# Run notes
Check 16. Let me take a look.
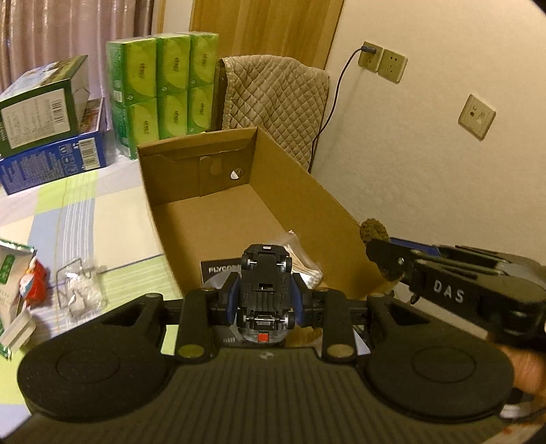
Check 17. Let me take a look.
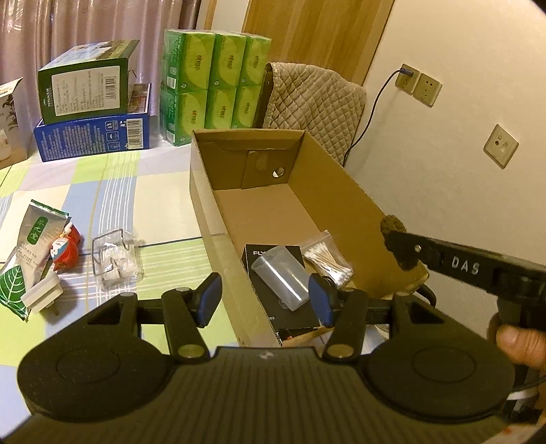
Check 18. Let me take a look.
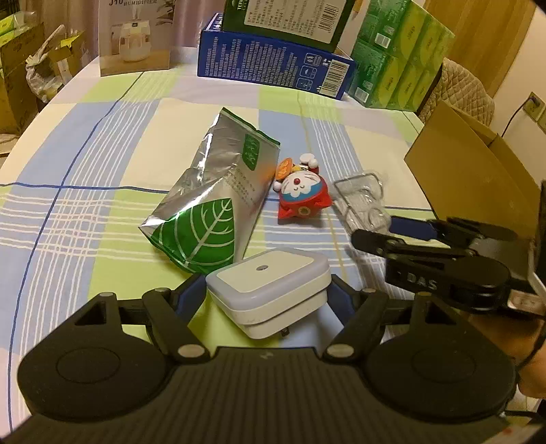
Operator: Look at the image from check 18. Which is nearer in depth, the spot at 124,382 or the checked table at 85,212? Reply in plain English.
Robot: Looks like the spot at 124,382.
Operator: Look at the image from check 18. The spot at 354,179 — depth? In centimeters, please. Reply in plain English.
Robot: Approximately 30.2 centimeters.
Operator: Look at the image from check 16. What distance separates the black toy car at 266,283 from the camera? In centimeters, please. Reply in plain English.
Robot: The depth is 14.8 centimeters.
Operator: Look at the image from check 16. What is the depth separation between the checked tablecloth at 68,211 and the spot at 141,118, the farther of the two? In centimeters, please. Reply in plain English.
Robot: The spot at 141,118 is 9.4 centimeters farther back.
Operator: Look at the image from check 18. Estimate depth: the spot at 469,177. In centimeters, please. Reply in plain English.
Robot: It's about 25.1 centimeters away.
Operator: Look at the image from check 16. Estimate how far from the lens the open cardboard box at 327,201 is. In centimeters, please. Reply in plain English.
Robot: Roughly 33.4 centimeters from the viewpoint.
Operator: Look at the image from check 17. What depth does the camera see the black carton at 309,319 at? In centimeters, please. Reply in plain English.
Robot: 28.1 centimeters or so.
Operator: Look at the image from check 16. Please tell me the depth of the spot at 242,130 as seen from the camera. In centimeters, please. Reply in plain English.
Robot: About 41.8 centimeters.
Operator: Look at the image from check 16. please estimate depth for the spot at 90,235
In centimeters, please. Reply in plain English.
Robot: I'd estimate 35.8 centimeters.
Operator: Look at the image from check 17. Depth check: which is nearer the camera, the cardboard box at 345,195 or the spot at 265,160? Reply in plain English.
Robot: The cardboard box at 345,195, by the look of it.
